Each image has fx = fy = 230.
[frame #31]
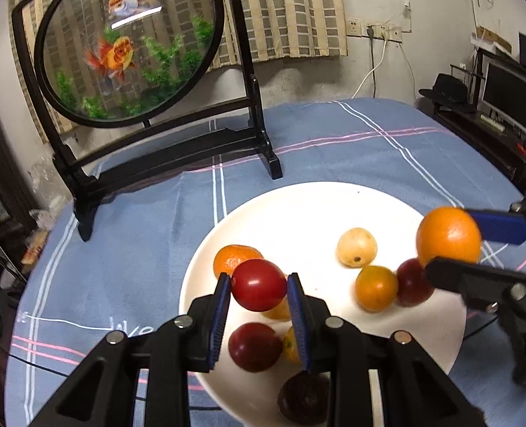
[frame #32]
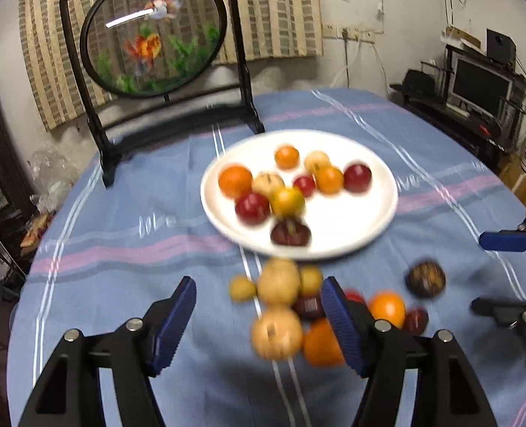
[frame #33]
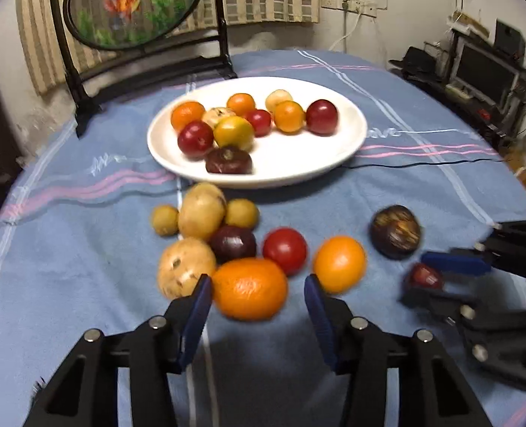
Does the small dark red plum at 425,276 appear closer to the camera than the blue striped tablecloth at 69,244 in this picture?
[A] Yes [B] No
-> A
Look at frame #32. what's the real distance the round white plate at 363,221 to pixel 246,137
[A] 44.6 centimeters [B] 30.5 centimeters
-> B
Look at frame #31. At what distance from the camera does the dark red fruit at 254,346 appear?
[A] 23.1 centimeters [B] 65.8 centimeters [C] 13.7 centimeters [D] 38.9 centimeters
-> C
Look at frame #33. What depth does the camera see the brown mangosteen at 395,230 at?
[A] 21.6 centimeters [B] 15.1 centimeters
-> B
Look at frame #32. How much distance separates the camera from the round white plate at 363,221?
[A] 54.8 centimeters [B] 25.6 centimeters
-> B
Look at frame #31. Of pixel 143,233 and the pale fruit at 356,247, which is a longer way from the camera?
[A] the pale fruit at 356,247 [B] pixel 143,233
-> B
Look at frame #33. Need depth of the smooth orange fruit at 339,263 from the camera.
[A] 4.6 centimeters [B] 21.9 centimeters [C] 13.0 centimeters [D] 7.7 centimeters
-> C
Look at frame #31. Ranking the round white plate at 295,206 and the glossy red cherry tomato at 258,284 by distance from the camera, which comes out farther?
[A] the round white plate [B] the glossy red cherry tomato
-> A
